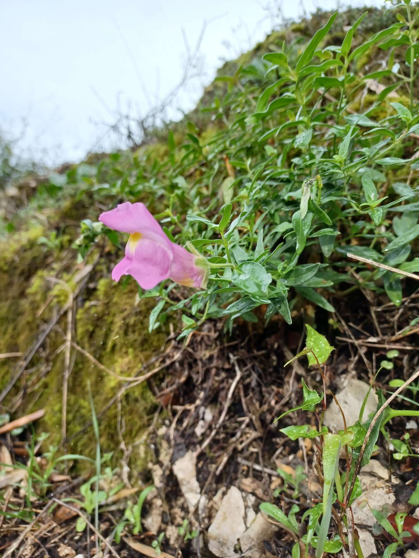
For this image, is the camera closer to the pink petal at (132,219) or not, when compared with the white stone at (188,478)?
yes
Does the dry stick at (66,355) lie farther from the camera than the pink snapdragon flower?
yes
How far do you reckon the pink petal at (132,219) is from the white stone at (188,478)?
distance from the pink petal at (132,219) to the white stone at (188,478) is roughly 5.5 inches
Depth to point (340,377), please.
Point (340,377) appears at a camera distance of 7.3 inches.
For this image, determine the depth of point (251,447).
Seen from the camera, point (251,447) lies at a depth of 7.6 inches.
